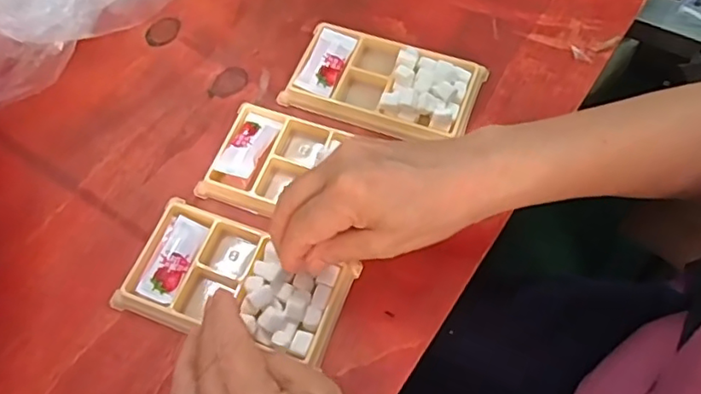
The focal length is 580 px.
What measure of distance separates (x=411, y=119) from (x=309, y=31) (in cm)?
12.0

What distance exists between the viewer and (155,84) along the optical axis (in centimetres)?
44.4

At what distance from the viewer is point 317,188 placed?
314mm

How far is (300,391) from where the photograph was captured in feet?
0.935

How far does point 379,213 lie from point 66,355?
0.706 ft

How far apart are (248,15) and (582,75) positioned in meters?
0.264

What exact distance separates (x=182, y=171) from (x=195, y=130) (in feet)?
0.115

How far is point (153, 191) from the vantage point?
0.403m

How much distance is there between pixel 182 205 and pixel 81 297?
0.280ft

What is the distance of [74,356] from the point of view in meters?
0.353

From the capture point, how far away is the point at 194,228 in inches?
15.08

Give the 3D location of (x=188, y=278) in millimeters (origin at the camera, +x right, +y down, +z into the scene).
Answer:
(-102, 51, 366)

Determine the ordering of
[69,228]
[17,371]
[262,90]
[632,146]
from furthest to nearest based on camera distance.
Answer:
[262,90] → [69,228] → [17,371] → [632,146]

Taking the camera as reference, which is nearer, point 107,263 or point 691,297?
point 107,263

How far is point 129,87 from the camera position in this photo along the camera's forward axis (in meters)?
0.444

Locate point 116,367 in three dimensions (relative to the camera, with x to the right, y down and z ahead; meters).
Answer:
(-0.142, 0.104, 0.351)

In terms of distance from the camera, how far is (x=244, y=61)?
45.0cm

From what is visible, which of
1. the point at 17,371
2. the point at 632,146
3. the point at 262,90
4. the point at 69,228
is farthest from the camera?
the point at 262,90

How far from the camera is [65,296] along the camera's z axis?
0.371 metres

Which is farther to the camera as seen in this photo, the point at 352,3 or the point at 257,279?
the point at 352,3

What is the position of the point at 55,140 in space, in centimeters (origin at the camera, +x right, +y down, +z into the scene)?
(-21.5, -4.1, 42.3)

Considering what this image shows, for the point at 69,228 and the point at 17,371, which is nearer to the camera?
the point at 17,371

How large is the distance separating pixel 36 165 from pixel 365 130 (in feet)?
0.775
